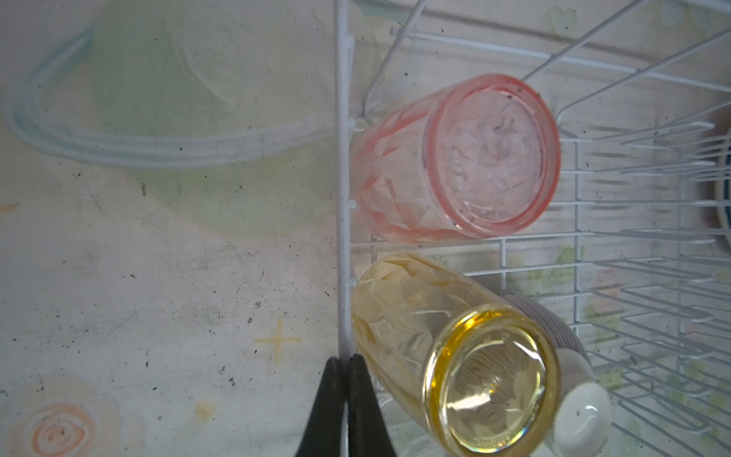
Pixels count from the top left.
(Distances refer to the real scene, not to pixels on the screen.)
Going straight from the spot at (197, 263) to the spot at (80, 1) covers 16.6cm.
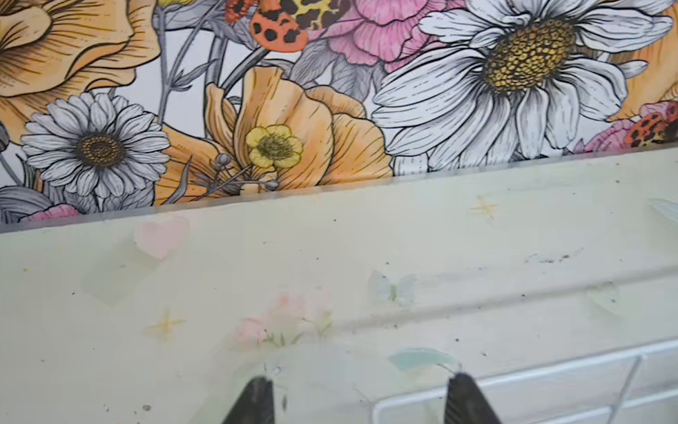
Going straight from the spot at (567, 331) to the spot at (326, 100) covers 29.7cm.
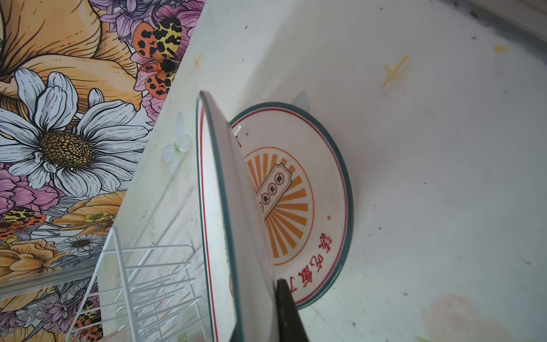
Going straight from the spot at (82, 176) to the spot at (143, 160) covers 16.0cm.
